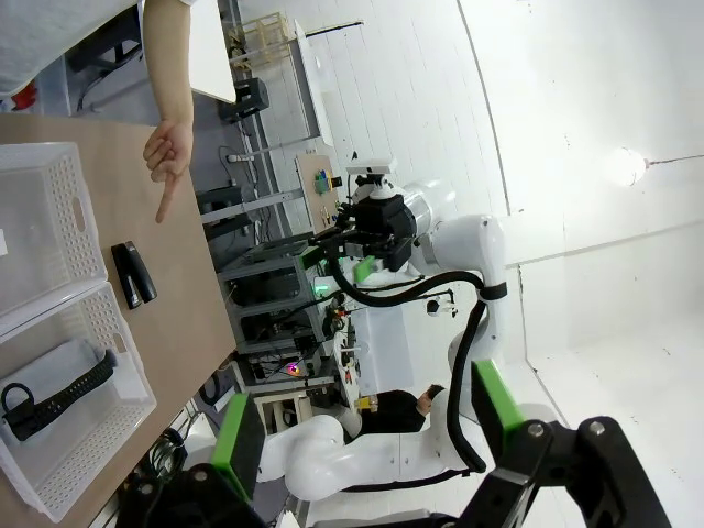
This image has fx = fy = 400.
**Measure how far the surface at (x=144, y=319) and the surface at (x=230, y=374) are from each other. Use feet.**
roughly 7.2 ft

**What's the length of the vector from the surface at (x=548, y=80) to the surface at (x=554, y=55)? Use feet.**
roughly 1.1 ft

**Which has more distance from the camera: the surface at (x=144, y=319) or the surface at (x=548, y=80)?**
the surface at (x=548, y=80)

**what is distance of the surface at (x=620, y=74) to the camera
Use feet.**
roughly 11.4 ft

